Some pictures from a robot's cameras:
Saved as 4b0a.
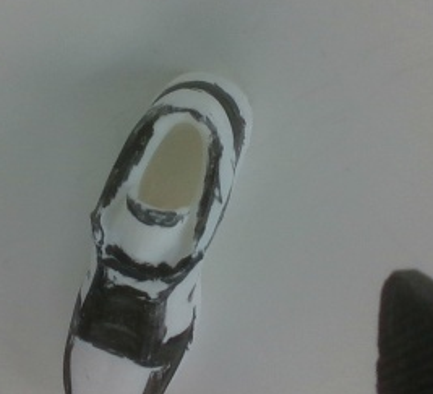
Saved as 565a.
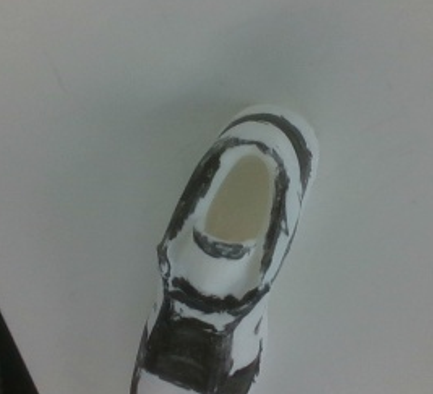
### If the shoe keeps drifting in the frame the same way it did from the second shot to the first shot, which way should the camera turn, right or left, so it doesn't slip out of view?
Left

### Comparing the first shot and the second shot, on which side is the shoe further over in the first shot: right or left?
Left

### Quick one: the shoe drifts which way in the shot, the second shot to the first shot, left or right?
Left

